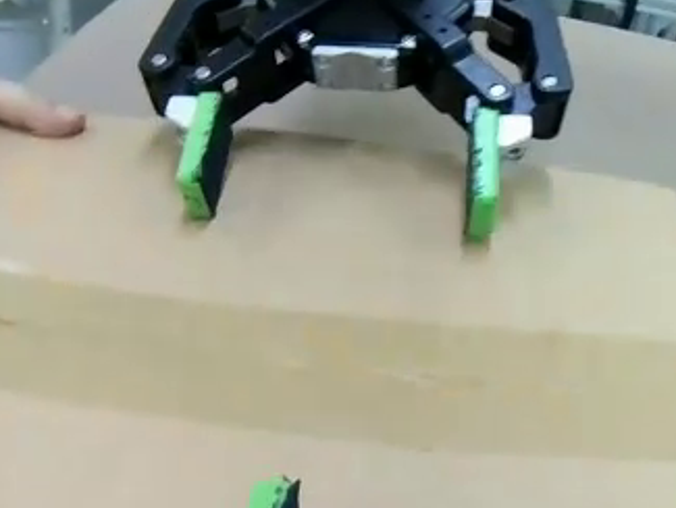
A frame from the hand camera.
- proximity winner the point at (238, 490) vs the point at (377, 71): the point at (238, 490)
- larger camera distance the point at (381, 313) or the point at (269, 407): the point at (381, 313)
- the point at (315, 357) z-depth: 7.4 in
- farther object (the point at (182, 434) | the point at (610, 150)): the point at (610, 150)
